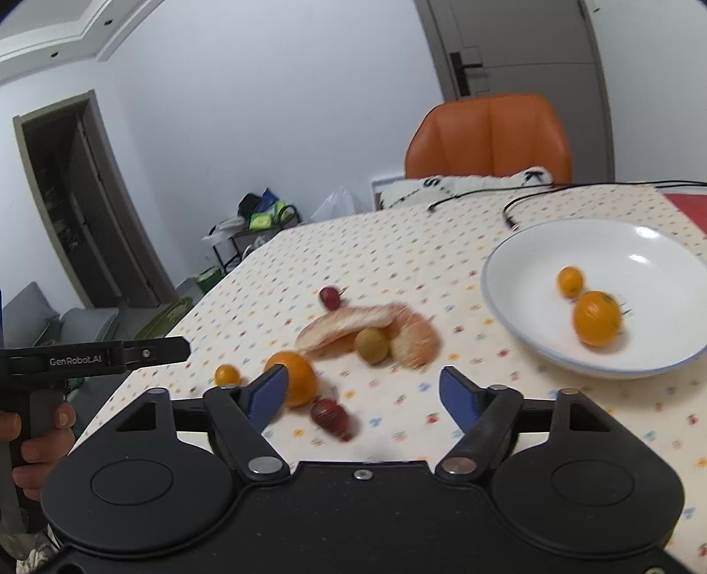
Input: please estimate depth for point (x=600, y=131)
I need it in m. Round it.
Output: 1.20 metres
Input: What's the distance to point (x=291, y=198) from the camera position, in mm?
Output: 1939 millimetres
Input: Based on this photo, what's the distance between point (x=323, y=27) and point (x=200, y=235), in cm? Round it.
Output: 173 centimetres
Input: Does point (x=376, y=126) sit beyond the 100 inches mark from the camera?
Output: nope
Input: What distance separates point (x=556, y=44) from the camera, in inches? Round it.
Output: 41 inches
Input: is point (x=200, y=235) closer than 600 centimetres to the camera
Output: yep
